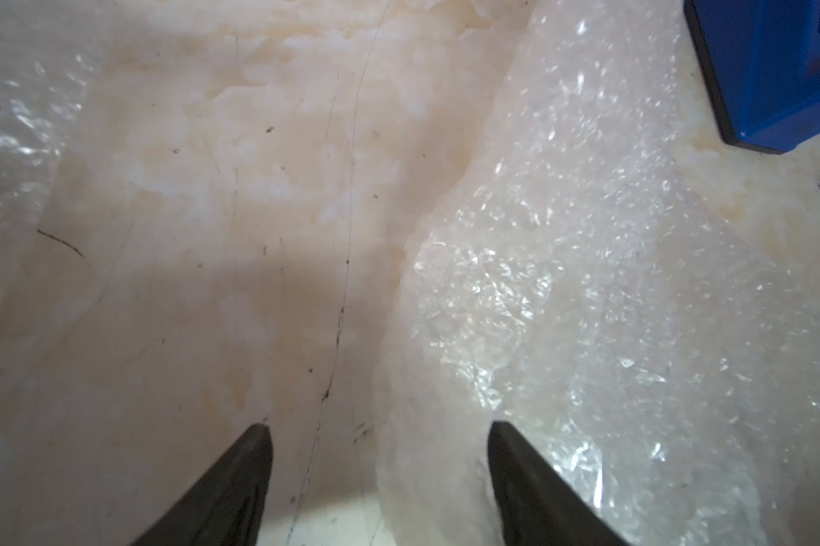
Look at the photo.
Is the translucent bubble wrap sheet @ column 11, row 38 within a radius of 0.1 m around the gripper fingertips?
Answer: No
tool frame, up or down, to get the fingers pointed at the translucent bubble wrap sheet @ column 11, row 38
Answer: Up
